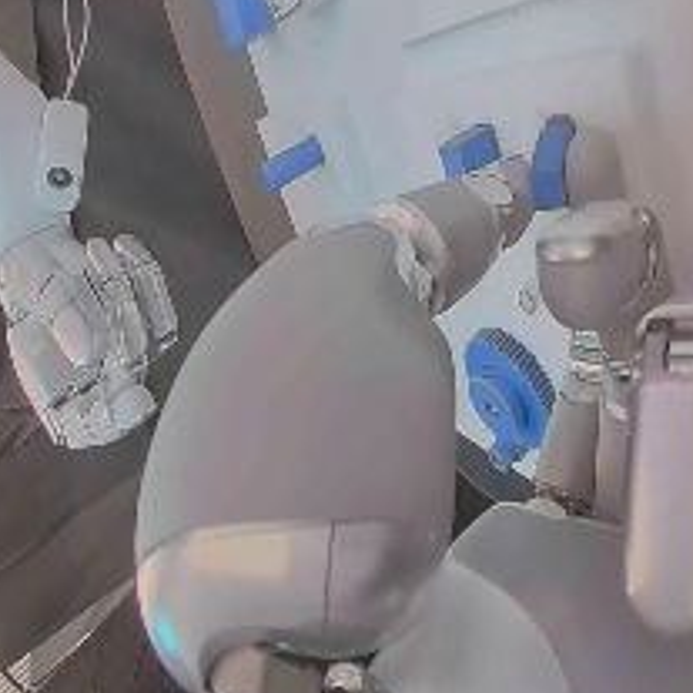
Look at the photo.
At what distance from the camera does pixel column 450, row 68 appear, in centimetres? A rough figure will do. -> 16 cm
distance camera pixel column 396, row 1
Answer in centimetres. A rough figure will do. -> 16 cm
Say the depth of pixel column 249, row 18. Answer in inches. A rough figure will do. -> 11 in
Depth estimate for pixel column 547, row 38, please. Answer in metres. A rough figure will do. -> 0.11 m
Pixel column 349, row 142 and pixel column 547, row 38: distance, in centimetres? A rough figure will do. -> 16 cm
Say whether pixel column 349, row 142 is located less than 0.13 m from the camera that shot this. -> no
